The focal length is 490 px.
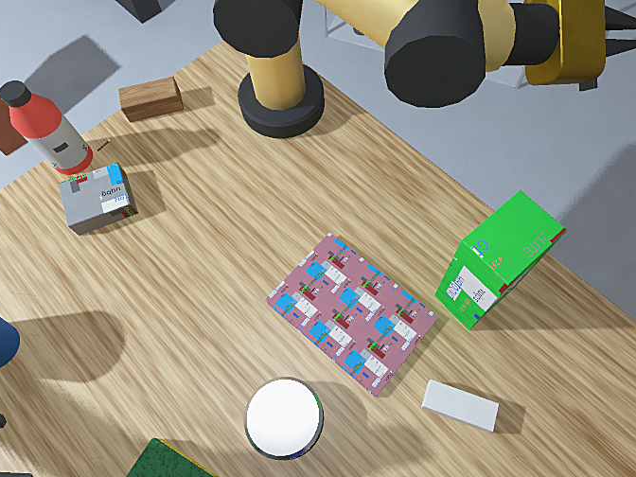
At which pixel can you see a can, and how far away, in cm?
[283, 418], 52.5 cm

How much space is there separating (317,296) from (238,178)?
21.3 centimetres

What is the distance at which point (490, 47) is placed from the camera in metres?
0.467

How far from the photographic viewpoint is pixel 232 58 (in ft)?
2.611

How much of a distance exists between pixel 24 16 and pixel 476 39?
233.9cm

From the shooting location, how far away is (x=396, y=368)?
56.4 centimetres

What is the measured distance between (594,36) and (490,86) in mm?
1462

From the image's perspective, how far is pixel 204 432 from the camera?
55.8 cm

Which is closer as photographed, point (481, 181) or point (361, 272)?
point (361, 272)

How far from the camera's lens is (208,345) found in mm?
600

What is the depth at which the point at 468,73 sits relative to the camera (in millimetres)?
454

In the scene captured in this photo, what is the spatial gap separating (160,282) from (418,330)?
331 millimetres

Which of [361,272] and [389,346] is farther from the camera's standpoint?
[361,272]

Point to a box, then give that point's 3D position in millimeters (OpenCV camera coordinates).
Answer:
(497, 257), at (168, 18, 447)

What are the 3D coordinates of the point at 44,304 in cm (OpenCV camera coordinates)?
(-34.2, 8.2, 63.6)

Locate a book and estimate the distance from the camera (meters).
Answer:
[352,312], 0.595 meters

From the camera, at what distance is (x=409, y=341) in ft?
1.891

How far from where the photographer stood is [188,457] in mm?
542

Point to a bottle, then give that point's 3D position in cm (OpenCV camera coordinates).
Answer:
(46, 129), at (-33.8, -13.6, 63.4)

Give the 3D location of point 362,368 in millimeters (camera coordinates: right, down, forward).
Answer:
(52, 151, 567)

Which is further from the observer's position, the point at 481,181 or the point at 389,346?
the point at 481,181
